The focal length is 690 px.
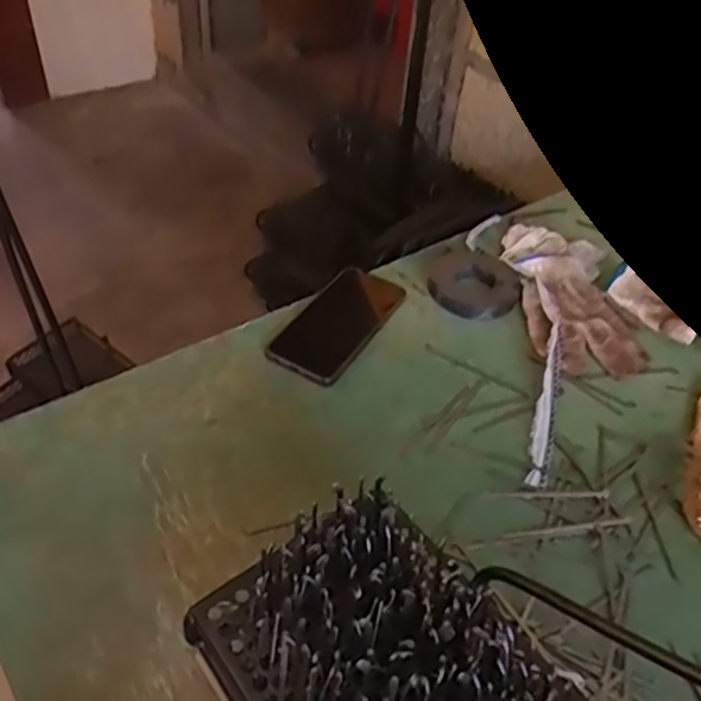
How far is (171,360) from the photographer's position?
64.7 cm

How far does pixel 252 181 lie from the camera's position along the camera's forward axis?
178.0 centimetres

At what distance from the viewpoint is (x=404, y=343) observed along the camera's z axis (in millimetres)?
693

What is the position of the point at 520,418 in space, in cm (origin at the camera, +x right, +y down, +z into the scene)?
(15.5, 6.2, 62.8)

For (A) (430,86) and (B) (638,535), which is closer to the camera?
(B) (638,535)

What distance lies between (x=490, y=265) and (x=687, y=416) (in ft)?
0.85

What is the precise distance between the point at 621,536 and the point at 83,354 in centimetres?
103.9

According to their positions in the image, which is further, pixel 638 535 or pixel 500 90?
pixel 500 90

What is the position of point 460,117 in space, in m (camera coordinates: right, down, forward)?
(0.231, -0.491, 1.450)

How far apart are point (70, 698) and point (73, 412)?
0.24 m

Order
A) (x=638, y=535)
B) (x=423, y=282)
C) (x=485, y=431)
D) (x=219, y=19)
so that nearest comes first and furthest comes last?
1. (x=638, y=535)
2. (x=485, y=431)
3. (x=423, y=282)
4. (x=219, y=19)

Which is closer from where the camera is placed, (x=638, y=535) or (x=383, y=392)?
(x=638, y=535)

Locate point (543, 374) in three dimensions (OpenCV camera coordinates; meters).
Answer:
(0.184, 0.023, 0.656)

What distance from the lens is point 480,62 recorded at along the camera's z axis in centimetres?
135.3

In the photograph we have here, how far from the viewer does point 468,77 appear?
4.563 ft

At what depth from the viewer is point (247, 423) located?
600mm

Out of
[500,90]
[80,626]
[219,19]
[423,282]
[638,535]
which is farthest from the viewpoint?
[219,19]

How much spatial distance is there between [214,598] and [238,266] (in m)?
1.40

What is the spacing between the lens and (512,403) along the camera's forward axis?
25.34 inches

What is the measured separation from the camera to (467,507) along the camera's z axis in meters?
0.56

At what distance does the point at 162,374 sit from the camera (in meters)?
0.63

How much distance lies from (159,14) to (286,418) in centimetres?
223.6

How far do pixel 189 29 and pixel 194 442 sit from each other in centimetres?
206.4
